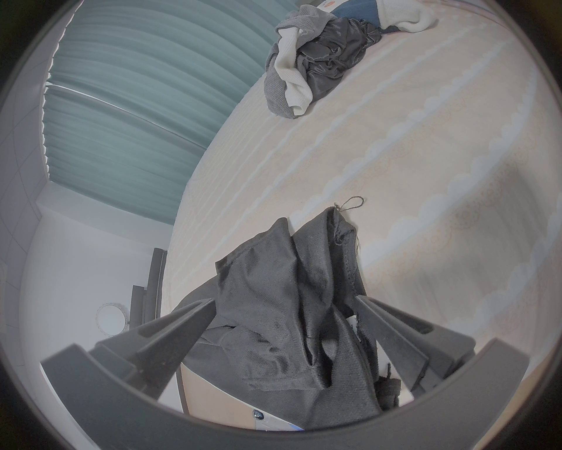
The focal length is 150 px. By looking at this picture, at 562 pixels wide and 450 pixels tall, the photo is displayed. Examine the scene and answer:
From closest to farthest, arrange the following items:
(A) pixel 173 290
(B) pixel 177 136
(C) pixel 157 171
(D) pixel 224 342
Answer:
1. (D) pixel 224 342
2. (A) pixel 173 290
3. (B) pixel 177 136
4. (C) pixel 157 171

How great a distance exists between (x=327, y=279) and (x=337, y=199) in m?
0.076

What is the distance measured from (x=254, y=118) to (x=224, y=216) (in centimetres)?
34.1

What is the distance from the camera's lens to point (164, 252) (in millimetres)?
2051

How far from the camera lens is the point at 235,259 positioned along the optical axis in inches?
8.75

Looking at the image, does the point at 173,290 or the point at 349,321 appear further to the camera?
the point at 173,290

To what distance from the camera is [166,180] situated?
1634mm

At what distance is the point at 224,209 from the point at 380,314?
34.6 centimetres

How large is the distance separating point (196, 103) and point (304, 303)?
1.723 meters

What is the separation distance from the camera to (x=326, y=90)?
0.641 ft

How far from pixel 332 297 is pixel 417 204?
0.310 ft

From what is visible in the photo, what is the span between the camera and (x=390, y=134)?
0.374 ft

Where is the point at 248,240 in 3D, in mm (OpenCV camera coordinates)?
(-47, 22, 216)

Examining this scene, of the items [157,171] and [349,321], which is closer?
[349,321]

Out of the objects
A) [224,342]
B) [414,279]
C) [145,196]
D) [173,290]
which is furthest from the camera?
[145,196]

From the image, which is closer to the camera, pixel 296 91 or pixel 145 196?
pixel 296 91

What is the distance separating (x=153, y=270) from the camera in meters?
1.822

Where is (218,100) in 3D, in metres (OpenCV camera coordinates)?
(-0.580, -1.152, 1.098)

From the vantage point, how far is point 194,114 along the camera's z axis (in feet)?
3.746

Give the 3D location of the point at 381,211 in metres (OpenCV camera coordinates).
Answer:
(0.081, -0.011, 0.109)

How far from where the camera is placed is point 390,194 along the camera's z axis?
0.106 meters

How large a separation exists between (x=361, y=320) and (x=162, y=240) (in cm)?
281.8

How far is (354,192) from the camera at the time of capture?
13.1 cm
